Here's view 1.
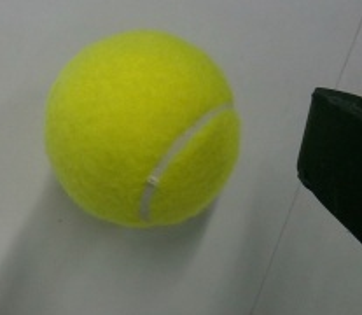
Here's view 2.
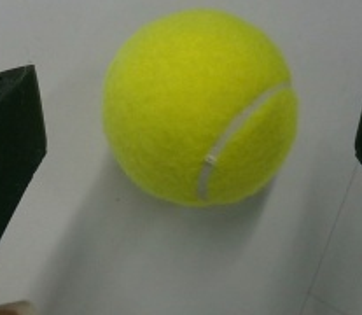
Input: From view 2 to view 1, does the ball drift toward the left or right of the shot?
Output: left
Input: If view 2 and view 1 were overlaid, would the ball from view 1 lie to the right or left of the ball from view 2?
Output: left
